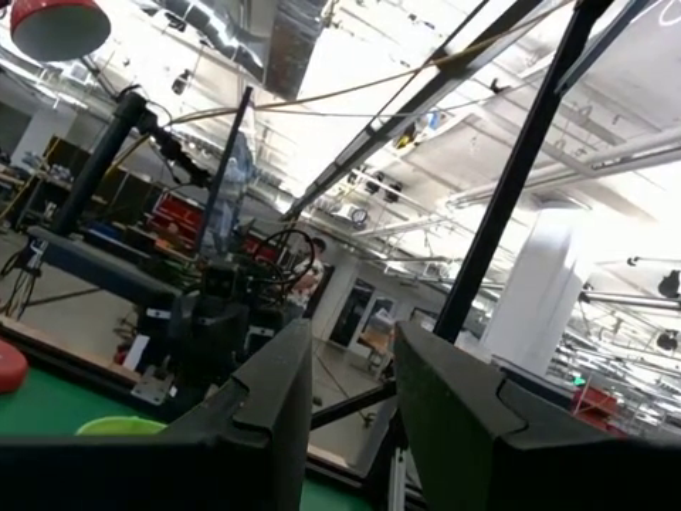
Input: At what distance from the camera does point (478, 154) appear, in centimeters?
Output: Point (478, 154) sits about 411 centimetres away.
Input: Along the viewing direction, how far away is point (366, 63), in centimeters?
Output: Around 356 centimetres.
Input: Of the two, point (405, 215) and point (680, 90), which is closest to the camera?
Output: Point (680, 90), it seems.
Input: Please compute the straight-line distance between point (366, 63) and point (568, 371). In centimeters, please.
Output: 373 centimetres or so.
